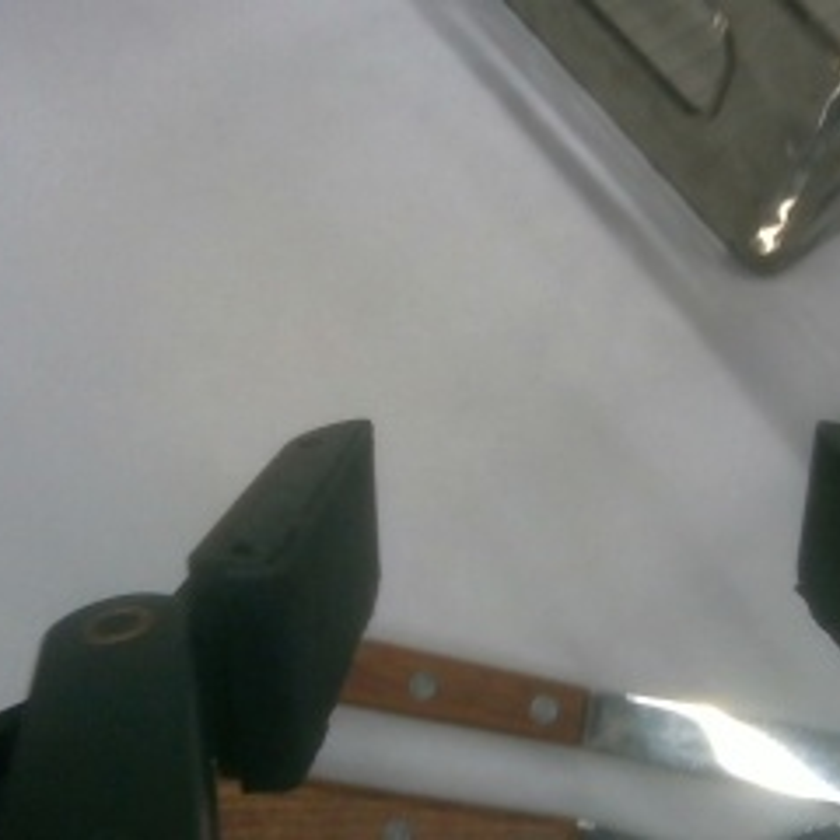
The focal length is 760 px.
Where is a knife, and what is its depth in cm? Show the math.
Position in the image: (817, 764)
Edges: (683, 772), (698, 703)
Size in pixels = √((698 − 683)² + (772 − 703)²) = 71 px
True size ≈ 1.5 cm
Depth = focal length × true size ÷ size in pixels = 760 × 1.5 ÷ 71 = 16.1 cm
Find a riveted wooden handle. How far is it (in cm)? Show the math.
Position in the image: (404, 680)
Edges: (461, 722), (473, 664)
Size in pixels = √((473 − 461)² + (722 − 664)²) = 59 px
True size ≈ 1.2 cm
Depth = focal length × true size ÷ size in pixels = 760 × 1.2 ÷ 59 = 15.5 cm
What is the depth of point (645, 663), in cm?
18.0
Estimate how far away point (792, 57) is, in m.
0.15
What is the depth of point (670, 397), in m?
0.20
